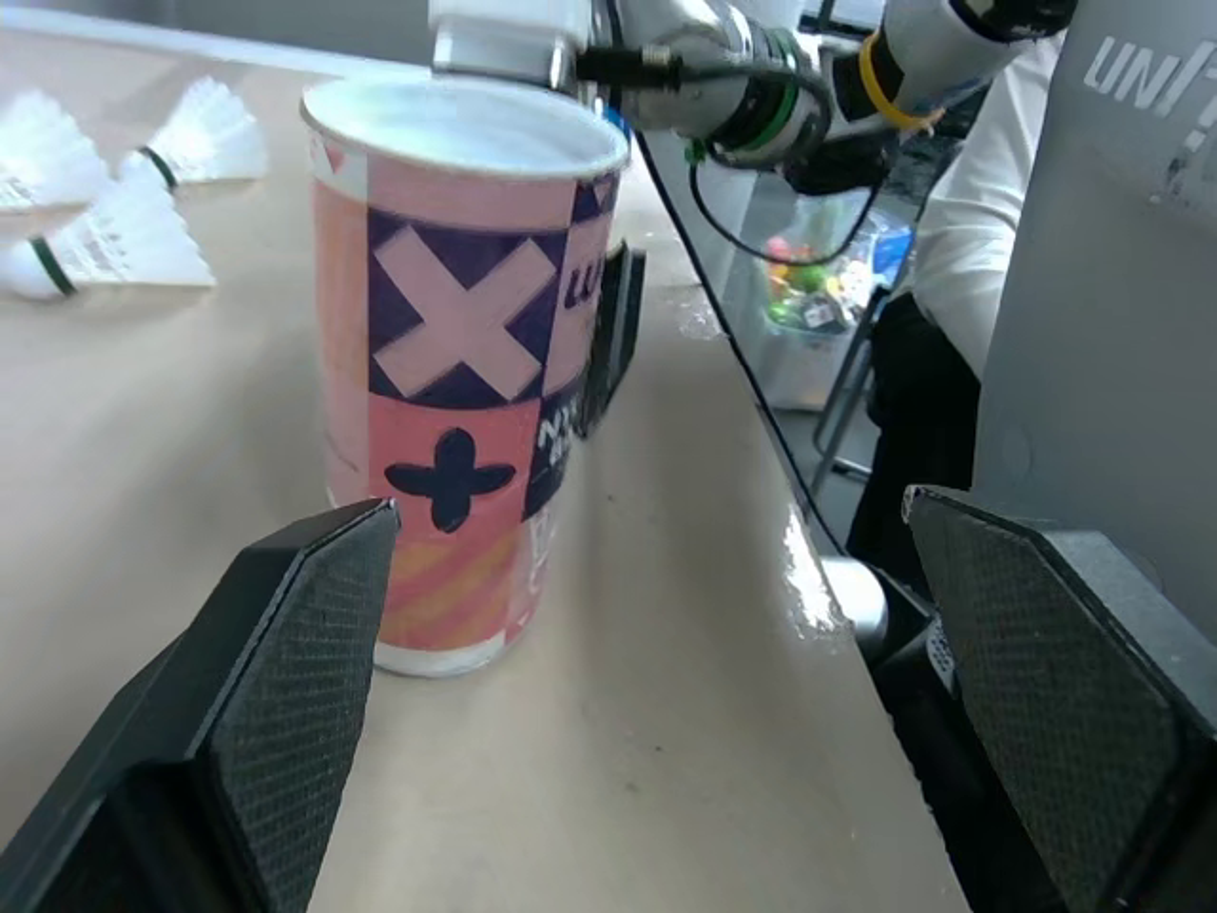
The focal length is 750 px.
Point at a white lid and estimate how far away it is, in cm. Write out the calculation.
Location: (449, 122)
Edge pixels: (302, 105), (625, 142)
Span in pixels = √((625 - 302)² + (142 - 105)²) = 325 px
Actual span ≈ 6.5 cm
Distance from the camera = focal length × actual span / span in pixels = 750 × 6.5 / 325 = 15.0 cm
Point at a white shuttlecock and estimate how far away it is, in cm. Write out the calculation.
Location: (52, 166)
Edge pixels: (55, 99), (55, 206)
Span in pixels = 206 - 99 = 107 px
Actual span ≈ 5.4 cm
Distance from the camera = focal length × actual span / span in pixels = 750 × 5.4 / 107 = 37.9 cm
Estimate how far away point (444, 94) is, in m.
0.17
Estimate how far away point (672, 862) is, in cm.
18.3
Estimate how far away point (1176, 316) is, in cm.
22.0
